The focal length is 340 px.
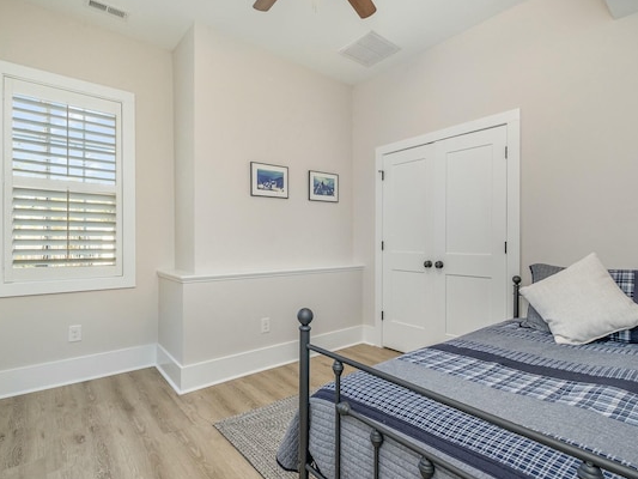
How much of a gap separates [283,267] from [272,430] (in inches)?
61.1

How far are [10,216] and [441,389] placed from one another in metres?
3.03

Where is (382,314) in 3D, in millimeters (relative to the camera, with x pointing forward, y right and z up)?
(3648, 672, -796)

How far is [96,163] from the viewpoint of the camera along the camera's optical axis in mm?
2807

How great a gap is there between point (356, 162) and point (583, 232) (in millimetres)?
2251

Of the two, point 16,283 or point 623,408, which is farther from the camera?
point 16,283

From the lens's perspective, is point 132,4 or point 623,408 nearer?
point 623,408

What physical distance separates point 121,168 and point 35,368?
169cm

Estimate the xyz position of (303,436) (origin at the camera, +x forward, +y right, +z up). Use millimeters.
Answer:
(1293, -60, -748)

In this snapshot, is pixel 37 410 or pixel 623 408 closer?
pixel 623 408

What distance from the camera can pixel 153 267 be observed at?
309cm

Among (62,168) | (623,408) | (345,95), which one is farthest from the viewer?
(345,95)

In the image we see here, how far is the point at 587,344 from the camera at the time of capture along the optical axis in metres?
1.79

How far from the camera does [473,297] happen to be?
2903mm

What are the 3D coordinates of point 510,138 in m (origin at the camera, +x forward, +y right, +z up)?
(2.69, 1.48, 0.78)

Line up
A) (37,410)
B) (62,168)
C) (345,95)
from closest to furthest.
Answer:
(37,410) < (62,168) < (345,95)

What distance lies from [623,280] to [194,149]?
3029mm

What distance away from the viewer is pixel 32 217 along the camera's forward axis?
2.53 meters

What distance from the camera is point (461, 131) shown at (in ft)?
9.75

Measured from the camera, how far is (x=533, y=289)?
209 cm

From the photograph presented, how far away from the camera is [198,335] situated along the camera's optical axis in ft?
8.74

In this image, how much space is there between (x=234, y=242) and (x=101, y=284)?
1.14 metres

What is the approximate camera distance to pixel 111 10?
104 inches
